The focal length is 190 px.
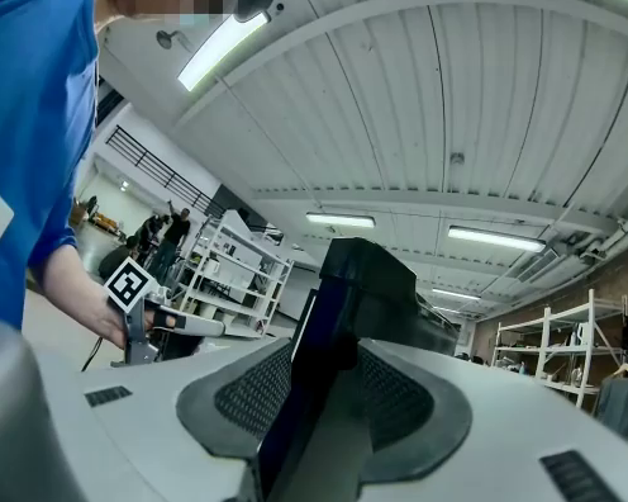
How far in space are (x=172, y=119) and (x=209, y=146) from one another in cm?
76.1

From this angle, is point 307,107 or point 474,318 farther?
point 474,318

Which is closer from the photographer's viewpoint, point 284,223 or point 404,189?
point 404,189

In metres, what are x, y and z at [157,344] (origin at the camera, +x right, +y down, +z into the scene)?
(-0.260, 0.154, 0.252)

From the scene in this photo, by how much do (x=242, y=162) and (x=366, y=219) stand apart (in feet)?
7.52

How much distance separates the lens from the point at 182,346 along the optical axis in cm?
27.4

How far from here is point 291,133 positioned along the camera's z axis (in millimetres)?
2080

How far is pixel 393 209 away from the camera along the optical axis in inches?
106.79

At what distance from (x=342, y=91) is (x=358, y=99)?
0.529 ft

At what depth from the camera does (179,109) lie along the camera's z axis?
6.986ft

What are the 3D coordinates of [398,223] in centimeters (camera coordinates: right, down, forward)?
(139.5, -45.2, 297.5)

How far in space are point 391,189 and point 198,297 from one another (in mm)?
3267

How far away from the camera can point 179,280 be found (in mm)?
2925

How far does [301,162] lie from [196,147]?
194.0cm

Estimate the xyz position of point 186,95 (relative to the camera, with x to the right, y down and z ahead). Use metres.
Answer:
(-1.714, -2.025, 1.847)

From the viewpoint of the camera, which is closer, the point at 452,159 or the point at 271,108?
the point at 452,159

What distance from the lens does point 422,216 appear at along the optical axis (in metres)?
2.53

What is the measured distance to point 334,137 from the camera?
1.91 m

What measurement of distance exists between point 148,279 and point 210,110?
9.468ft

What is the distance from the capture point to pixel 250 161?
2915 millimetres

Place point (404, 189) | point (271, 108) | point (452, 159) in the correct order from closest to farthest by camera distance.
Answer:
1. point (452, 159)
2. point (271, 108)
3. point (404, 189)

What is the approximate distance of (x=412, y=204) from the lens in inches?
84.96

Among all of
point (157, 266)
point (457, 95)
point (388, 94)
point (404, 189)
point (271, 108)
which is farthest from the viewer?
point (157, 266)
